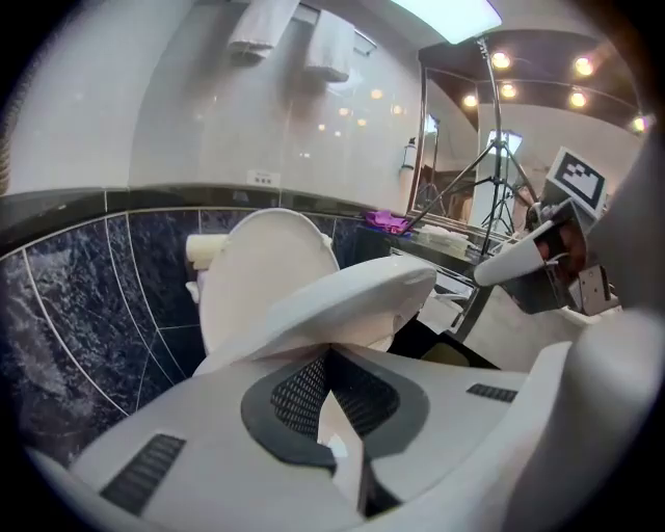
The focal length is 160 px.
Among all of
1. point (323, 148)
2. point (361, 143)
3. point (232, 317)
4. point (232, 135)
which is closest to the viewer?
point (232, 317)

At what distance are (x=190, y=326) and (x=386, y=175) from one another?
1.023m

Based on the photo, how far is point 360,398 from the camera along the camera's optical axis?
0.072 metres

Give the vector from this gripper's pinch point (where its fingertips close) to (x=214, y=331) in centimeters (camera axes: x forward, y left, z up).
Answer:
(15.6, 24.2, -8.4)

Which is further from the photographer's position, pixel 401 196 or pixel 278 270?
pixel 401 196

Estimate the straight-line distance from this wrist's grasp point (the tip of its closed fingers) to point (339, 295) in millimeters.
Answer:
50

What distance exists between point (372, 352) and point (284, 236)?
0.976ft

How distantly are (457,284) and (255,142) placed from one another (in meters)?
0.698

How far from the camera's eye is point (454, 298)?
369 mm

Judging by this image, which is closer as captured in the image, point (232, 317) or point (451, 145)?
point (232, 317)

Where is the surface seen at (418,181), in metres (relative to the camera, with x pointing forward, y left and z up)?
(0.752, -0.499, 0.471)

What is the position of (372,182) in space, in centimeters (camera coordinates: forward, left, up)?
(62.4, -18.8, 36.0)

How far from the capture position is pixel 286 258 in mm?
343

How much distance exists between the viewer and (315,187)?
1.673 ft

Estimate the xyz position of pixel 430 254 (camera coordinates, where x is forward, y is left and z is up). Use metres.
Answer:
(0.425, -0.306, 0.033)

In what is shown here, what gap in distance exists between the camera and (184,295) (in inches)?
15.83

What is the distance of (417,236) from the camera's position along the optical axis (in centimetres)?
68.5

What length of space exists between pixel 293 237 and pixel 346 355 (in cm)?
29.6

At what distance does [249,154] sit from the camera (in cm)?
36.7

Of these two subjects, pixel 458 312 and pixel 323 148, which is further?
pixel 323 148

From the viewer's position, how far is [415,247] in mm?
468

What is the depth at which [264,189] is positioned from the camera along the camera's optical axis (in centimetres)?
42.9

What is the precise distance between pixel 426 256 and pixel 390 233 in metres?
0.169

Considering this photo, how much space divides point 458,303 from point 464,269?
0.320 ft

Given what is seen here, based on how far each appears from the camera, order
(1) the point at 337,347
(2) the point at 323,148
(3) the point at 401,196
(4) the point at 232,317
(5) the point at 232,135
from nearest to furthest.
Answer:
(1) the point at 337,347 → (4) the point at 232,317 → (5) the point at 232,135 → (2) the point at 323,148 → (3) the point at 401,196

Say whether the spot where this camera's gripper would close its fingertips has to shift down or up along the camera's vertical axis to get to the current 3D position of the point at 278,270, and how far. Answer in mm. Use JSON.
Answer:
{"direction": "up", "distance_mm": 41}

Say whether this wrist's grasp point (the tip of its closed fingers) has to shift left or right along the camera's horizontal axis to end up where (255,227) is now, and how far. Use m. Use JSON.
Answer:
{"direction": "left", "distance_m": 0.155}
